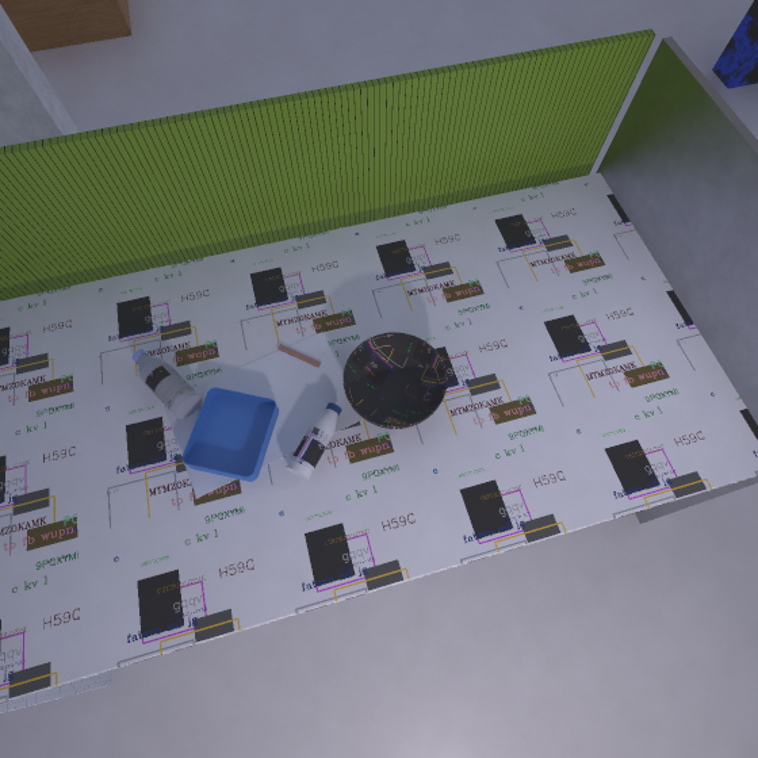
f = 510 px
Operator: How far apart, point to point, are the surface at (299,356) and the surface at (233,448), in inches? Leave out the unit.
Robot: 9
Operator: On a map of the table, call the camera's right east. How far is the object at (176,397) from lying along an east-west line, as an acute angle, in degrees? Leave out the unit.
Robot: 43
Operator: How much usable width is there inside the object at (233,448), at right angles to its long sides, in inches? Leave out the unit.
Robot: 5
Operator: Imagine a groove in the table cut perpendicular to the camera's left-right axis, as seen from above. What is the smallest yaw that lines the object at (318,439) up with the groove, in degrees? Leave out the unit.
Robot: 26
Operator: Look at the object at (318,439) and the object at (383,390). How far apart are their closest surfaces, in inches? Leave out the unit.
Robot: 1
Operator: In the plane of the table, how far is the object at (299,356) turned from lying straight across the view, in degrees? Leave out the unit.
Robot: 27
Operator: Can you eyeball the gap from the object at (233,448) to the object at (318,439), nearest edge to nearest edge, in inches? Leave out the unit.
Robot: 2
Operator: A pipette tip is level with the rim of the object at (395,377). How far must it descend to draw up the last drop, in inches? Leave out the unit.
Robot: 3
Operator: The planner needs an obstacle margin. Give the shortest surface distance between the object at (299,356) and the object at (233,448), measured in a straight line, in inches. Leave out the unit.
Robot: 4
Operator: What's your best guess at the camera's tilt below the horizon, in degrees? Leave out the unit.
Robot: 65
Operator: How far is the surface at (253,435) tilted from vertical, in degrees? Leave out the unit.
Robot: 90
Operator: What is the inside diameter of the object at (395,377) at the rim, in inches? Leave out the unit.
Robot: 8
